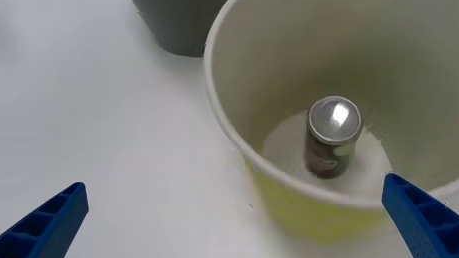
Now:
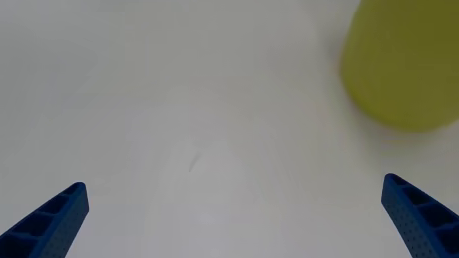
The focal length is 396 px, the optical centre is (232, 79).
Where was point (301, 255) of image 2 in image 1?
out of view
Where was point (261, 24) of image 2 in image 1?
[166, 162]
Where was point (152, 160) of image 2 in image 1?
out of view
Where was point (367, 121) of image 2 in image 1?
[297, 243]
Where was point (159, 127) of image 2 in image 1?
out of view
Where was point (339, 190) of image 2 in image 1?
out of view
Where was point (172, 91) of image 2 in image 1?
out of view
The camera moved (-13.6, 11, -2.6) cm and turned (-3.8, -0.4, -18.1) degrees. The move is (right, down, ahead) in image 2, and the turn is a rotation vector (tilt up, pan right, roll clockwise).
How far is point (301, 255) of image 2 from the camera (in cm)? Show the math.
Match in image 1: out of view, so can't triangulate
Depth by eye ≈ 37.1 cm
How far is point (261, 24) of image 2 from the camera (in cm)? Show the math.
Match in image 1: (166, 162)
Lens distortion: small
With the camera's turn undone = (166, 162) rotated by (3.8, 0.4, 18.1) degrees = (151, 111)
Parallax in x = 151 − 261 = -110 px
Pixels from centre = 151 − 232 = -81 px
Depth = (focal length × move right − pixels from centre × move ahead) ÷ parallax = (396 × (-13.6) − (-81) × (-2.6)) ÷ (-110) = (-5385.6 − 210.6) ÷ (-110) = -5596.2 ÷ (-110) = 50.9 cm
